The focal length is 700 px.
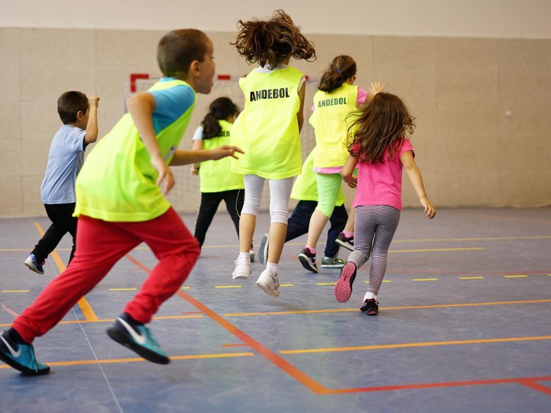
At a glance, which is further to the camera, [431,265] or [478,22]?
[478,22]

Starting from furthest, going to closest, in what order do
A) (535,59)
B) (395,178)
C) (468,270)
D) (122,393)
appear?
(535,59), (468,270), (395,178), (122,393)

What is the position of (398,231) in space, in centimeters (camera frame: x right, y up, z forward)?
(139, -28, 798)

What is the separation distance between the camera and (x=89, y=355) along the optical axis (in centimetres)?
279

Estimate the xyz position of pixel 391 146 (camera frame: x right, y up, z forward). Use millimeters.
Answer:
(610, 315, 3727)

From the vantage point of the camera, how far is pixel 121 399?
225cm

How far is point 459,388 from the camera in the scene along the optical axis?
240 cm

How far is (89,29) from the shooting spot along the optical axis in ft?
34.8

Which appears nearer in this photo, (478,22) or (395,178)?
(395,178)

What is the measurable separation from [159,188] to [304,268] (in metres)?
2.92

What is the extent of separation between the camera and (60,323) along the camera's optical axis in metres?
3.35

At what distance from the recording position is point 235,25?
11187 mm

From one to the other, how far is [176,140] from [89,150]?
27.0 feet

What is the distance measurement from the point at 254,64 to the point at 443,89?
3338mm

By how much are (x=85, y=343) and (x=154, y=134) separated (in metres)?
1.10

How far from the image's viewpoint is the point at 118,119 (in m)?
10.9

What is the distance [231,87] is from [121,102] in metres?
1.74

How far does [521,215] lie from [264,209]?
394cm

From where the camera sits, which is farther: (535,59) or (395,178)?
(535,59)

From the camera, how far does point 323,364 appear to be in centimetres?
268

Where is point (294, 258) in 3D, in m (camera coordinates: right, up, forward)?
(0.16, -0.43, 5.89)

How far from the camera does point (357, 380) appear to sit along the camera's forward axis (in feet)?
8.15

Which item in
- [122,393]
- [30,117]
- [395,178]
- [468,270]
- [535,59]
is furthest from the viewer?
[535,59]
